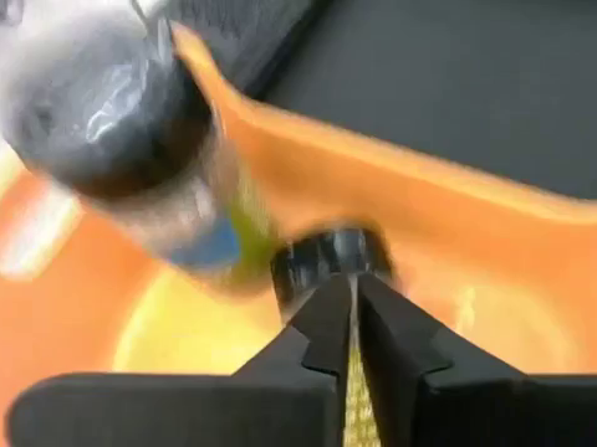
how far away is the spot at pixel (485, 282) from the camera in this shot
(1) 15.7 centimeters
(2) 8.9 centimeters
1
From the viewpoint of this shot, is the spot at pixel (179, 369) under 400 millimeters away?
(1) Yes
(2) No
1
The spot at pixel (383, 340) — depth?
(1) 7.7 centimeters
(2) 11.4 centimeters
1
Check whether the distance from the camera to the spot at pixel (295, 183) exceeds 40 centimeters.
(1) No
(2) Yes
1
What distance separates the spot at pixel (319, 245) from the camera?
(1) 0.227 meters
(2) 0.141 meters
2
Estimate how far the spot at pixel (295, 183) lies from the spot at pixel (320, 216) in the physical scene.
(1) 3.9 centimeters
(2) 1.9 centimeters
2
